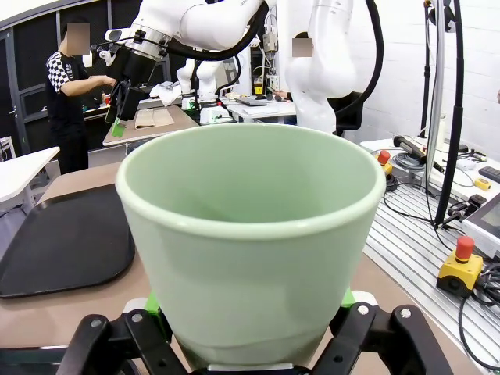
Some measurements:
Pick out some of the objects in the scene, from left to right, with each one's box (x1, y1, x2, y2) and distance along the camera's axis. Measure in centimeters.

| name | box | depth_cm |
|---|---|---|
| black tray | [0, 184, 135, 298] | 42.6 |
| white cloth | [150, 81, 182, 106] | 353.3 |
| laptop | [235, 98, 267, 106] | 219.0 |
| black chair | [328, 91, 363, 137] | 266.4 |
| yellow tape measure | [474, 178, 491, 191] | 69.5 |

